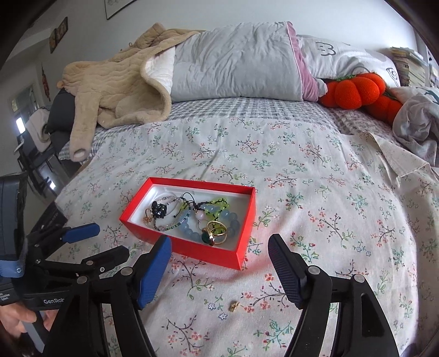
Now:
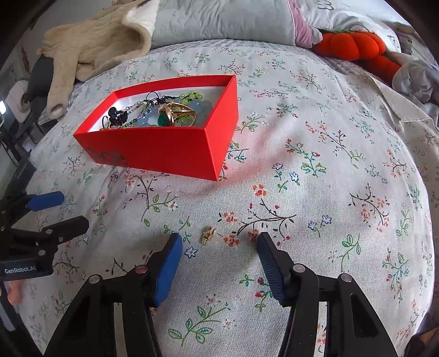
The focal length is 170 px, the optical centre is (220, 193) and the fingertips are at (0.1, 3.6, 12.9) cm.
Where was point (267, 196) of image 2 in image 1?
[274, 280]
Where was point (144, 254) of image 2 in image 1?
[190, 317]
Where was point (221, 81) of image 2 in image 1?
[243, 190]
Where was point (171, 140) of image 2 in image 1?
[212, 252]
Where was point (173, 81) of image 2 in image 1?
[204, 183]
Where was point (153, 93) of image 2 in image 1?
[189, 194]
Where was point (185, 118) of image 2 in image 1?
[219, 230]
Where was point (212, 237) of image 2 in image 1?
[237, 307]
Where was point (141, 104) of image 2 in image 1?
[178, 200]
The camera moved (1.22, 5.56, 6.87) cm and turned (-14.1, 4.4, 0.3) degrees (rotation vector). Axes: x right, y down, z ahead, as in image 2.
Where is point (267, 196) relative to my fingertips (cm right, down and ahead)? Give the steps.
Same point in image 1: (274, 280)
Lens distortion: too large to triangulate
Estimated depth ≈ 12.9 cm
Right of the camera ≈ 3.7 cm
Down from the camera ≈ 0.3 cm
Offset = (right, down, depth) − fingertips = (3.7, 0.3, 12.9) − (0.1, 3.6, 12.9) = (3.6, -3.3, 0.0) cm
Would the fingertips close on that exact spot? no
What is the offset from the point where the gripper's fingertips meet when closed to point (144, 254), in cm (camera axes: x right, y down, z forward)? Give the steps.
Same point in image 1: (190, 317)
Lens distortion: significant, but it mostly cancels in the depth
With the camera's turn undone = (190, 317) rotated by (14.1, -4.4, -0.3) degrees = (182, 263)
Parallax in x = 182 − 144 = 38 px
Pixels from centre = 182 − 220 = -38 px
Depth = (focal length × move right − pixels from centre × move ahead) ÷ parallax = (170 × 1.22 − (-38) × 6.87) ÷ 38 = (207.4 − (-261.06)) ÷ 38 = 468.46 ÷ 38 = 12.3 cm
Right of the camera ≈ -6.2 cm
Down from the camera ≈ 5.0 cm
Offset = (right, down, depth) − fingertips = (-6.2, 5.0, 12.3) − (0.1, 3.6, 12.9) = (-6.3, 1.4, -0.6) cm
Would the fingertips close on that exact spot? no
